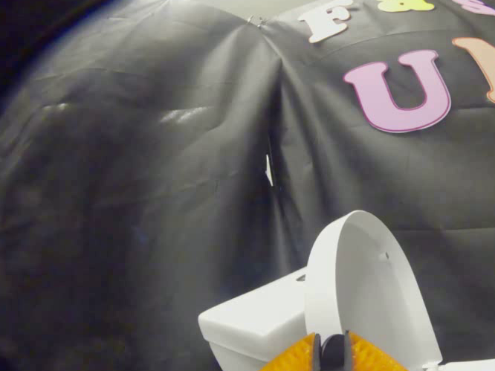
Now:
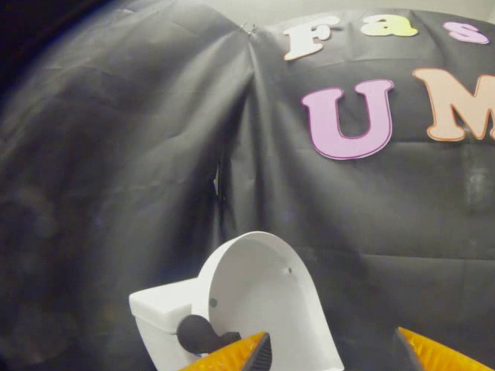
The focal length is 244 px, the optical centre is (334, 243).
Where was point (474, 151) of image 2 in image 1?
out of view
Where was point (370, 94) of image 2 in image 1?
[417, 65]
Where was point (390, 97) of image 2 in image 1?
[438, 65]
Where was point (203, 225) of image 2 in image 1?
[264, 220]
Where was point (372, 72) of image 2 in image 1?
[410, 44]
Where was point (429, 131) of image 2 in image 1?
[489, 95]
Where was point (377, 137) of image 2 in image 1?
[437, 105]
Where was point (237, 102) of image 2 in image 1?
[274, 88]
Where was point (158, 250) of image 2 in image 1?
[220, 253]
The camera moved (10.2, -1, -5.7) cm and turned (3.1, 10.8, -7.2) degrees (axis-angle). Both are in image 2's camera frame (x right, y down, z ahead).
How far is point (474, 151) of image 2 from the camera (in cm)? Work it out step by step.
In image 1: out of view, so can't triangulate
Estimated depth ≈ 58.9 cm
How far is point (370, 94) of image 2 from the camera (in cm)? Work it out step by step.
In image 1: (417, 65)
Lens distortion: too large to triangulate
Estimated depth ≈ 66.9 cm
